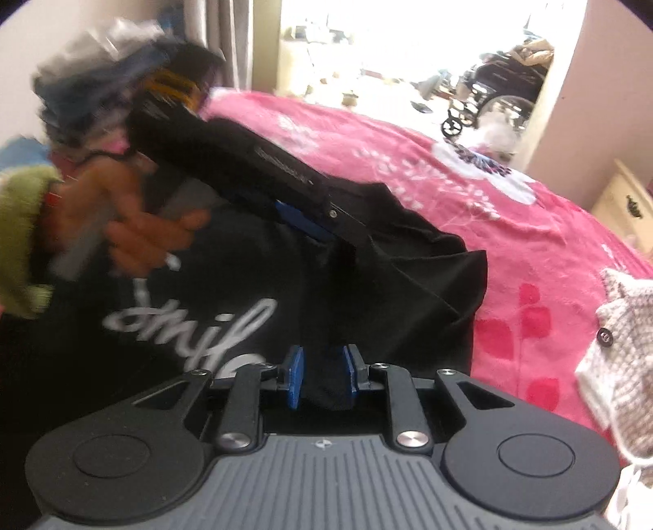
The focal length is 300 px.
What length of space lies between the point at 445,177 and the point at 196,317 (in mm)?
353

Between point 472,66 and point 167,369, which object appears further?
point 472,66

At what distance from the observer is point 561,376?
0.711ft

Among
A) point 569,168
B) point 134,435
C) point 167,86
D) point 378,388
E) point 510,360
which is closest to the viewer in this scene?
point 134,435

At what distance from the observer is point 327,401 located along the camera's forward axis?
0.549 ft

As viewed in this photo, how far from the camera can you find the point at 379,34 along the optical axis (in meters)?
1.851

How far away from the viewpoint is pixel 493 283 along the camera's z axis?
278mm

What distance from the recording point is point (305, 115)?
44.5 cm

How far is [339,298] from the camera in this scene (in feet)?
0.767

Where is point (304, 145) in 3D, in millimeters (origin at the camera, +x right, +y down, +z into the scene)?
(-32, -181, 377)

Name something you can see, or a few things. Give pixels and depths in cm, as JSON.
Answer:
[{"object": "black shirt", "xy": [253, 285], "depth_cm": 23.2}]

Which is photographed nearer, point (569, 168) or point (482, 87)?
point (569, 168)

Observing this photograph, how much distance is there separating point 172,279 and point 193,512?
220 millimetres

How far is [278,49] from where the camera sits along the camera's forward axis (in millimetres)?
1412

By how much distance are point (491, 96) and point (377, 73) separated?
117.5 centimetres

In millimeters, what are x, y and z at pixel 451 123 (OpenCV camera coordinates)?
(775, -995, 1628)

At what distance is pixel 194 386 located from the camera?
0.252 ft

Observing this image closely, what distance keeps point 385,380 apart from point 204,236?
223 millimetres
